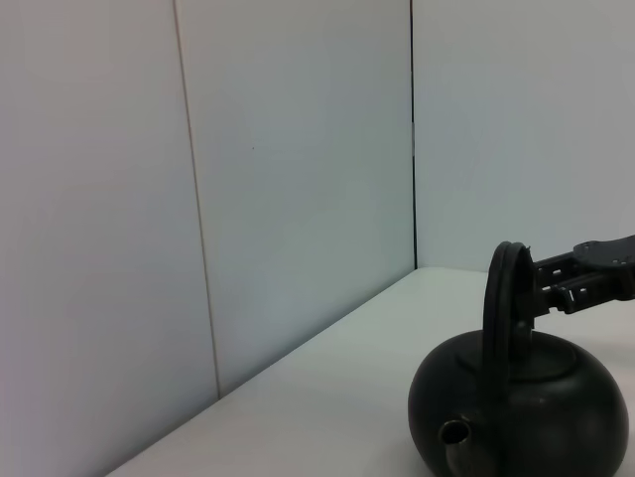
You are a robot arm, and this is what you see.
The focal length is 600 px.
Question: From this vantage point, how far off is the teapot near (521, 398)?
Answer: Around 34.2 centimeters.

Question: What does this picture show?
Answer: A black gripper is at the handle of a black kettle on a white surface surrounded by white panels.

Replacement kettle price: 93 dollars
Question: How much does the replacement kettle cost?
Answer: 93 dollars

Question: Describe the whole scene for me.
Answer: A round black kettle with a tall arched handle and a short spout sits on a white surface at the lower right. A black mechanical gripper reaches in from the right edge to the handle. Plain white panels with thin seams between them stand behind and to the left.

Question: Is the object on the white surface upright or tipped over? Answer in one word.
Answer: Upright

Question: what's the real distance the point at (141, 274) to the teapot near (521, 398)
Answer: Around 28.2 centimeters.

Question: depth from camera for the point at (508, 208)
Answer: Around 77.0 centimeters.

